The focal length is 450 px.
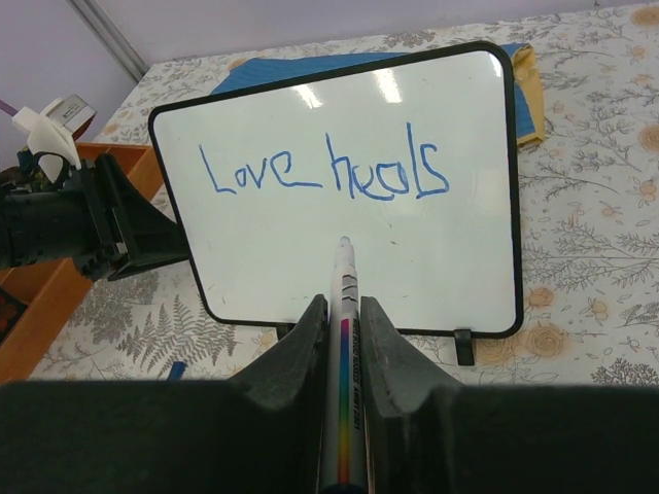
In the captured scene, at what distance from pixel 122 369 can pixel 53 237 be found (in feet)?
0.643

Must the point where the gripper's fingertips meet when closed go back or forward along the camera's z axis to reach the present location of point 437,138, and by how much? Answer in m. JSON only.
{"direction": "forward", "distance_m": 0.149}

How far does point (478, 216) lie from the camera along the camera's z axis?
306 millimetres

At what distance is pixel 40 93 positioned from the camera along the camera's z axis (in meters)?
0.776

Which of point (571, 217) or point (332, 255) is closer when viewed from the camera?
point (332, 255)

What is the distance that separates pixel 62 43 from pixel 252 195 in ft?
2.191

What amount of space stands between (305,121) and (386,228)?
0.332 feet

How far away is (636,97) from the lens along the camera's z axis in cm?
45.0

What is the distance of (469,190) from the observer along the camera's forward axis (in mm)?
302

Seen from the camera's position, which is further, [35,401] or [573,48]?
[573,48]

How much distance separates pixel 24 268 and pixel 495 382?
573 mm

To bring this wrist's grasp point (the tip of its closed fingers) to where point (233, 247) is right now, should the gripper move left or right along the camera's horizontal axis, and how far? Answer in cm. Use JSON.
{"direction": "left", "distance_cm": 9.2}

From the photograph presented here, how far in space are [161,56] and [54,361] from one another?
0.628 meters

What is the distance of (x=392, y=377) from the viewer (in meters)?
0.081

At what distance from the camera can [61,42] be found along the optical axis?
2.624ft

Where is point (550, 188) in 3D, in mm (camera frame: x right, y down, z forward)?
(216, -57, 425)

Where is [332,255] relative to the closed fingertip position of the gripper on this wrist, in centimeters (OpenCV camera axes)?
(-0.3, -1.3, 22.0)

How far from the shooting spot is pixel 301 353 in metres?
0.095

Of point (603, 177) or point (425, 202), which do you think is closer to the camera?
point (425, 202)

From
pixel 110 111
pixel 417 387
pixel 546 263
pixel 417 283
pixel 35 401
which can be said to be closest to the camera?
pixel 35 401

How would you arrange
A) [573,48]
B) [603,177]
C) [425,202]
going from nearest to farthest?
1. [425,202]
2. [603,177]
3. [573,48]

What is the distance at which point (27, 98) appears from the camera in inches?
29.83

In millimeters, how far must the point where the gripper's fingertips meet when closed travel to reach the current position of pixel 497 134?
191

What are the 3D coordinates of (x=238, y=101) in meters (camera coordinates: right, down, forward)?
(-0.070, -0.113, 0.349)

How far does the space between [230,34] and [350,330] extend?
79.7cm

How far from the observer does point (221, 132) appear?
36.4 centimetres

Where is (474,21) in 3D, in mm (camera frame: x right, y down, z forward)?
(205, -320, 621)
